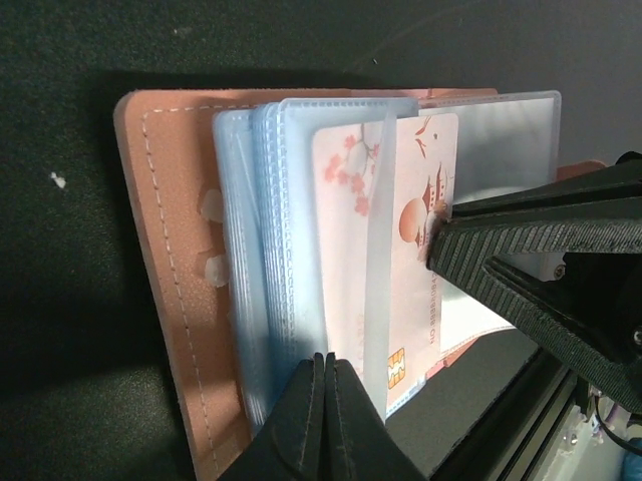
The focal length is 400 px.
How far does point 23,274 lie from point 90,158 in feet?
0.07

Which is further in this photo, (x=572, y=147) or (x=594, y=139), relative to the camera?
(x=594, y=139)

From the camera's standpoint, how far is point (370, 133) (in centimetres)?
9.0

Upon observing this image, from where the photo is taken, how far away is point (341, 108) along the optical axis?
8.2 centimetres

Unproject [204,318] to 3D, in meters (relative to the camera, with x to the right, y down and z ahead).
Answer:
(-0.023, 0.014, 0.076)

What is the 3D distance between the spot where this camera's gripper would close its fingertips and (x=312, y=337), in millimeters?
15

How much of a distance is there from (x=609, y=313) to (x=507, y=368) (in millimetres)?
103

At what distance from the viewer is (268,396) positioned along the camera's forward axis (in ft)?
0.28

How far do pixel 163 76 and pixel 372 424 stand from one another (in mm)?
71

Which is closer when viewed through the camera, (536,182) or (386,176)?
(386,176)

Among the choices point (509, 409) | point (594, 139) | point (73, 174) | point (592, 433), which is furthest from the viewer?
point (592, 433)

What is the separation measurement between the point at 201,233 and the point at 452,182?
0.261 ft

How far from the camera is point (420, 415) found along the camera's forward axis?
15.3 centimetres

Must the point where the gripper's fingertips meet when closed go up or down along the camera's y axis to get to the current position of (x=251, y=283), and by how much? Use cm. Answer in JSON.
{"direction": "up", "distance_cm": 2.5}

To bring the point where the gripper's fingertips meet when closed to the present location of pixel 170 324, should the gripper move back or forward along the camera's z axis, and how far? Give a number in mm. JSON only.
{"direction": "back", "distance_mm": 24}

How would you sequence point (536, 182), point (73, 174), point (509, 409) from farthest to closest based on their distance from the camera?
point (509, 409) → point (536, 182) → point (73, 174)

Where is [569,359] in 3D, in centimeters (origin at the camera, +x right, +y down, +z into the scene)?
(7.3, 3.4, 11.6)

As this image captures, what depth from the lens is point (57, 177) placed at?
0.06 meters

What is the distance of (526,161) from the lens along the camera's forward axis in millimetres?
144

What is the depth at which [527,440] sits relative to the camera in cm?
25.9

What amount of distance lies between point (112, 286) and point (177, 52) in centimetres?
4.5

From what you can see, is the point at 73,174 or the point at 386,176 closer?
the point at 73,174

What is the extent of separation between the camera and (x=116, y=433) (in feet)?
0.24

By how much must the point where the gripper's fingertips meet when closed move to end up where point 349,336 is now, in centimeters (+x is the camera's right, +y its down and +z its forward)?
(0.6, -1.0, 0.4)

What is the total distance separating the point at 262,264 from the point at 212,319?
15 mm

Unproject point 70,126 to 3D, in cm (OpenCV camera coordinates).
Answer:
(-4.0, -1.9, 6.3)

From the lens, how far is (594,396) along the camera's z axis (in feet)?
1.15
